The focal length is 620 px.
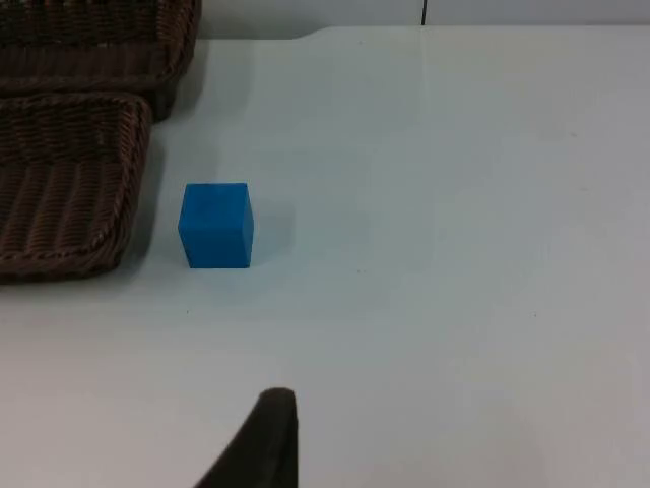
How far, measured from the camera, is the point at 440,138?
60.0 centimetres

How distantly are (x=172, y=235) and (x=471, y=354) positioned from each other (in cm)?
26.5

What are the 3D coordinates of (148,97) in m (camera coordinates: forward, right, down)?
(0.572, -0.161, -0.151)

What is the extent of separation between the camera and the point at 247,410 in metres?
0.423

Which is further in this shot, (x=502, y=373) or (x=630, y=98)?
(x=630, y=98)

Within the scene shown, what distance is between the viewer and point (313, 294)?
1.589 feet

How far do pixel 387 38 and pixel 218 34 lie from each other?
0.202m

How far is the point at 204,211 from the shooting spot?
1.562 ft

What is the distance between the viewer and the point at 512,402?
42.2 centimetres

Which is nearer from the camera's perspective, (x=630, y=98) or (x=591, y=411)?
(x=591, y=411)

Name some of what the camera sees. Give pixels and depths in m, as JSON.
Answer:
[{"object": "blue cube", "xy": [214, 225], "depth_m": 0.466}]

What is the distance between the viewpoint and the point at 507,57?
2.244 feet

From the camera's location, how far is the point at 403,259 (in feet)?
1.654

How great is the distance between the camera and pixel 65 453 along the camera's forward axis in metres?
0.407

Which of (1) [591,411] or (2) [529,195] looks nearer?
(1) [591,411]

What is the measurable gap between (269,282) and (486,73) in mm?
353

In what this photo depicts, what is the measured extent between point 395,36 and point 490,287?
368 mm

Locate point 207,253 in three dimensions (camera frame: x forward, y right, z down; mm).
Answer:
(489, -92, -6)
